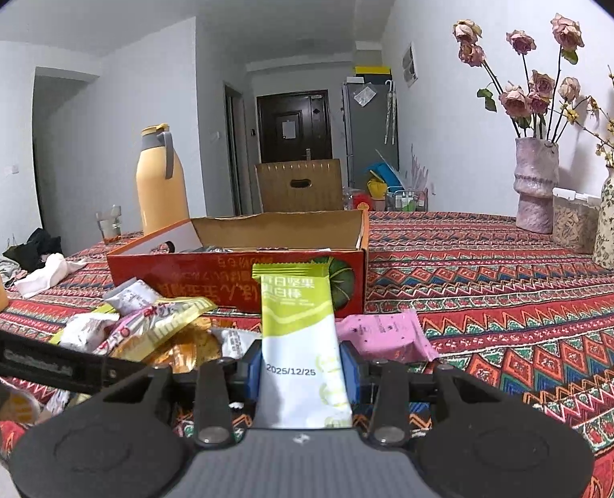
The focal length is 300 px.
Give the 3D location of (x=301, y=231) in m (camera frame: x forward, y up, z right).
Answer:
(0.504, 0.029, -0.010)

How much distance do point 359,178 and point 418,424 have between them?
3.121m

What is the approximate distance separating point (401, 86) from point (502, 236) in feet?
8.253

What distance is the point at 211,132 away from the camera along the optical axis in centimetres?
299.6

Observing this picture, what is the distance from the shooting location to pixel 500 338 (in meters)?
0.222

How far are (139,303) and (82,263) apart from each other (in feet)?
1.397

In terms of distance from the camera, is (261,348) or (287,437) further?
(261,348)

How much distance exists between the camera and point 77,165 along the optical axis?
110.93 inches

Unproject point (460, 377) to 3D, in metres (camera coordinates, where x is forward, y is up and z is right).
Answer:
(0.076, -0.038, 0.047)

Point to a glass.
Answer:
[109, 224]

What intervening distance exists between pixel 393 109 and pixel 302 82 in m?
2.238

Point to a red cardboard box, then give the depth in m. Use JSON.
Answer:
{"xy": [230, 274], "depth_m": 0.296}

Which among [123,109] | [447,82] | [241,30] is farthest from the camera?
[241,30]

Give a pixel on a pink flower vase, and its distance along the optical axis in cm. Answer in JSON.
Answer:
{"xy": [536, 187], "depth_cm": 55.6}

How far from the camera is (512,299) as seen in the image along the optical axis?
29.0cm

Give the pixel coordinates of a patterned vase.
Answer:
(611, 224)

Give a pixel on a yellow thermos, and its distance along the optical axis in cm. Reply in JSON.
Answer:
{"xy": [159, 179], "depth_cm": 69.2}

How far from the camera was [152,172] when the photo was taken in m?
0.684

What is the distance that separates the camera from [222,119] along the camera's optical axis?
3.319 metres

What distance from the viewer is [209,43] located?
8.930 feet

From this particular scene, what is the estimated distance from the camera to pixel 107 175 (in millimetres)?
2846

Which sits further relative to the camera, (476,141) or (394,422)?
(476,141)
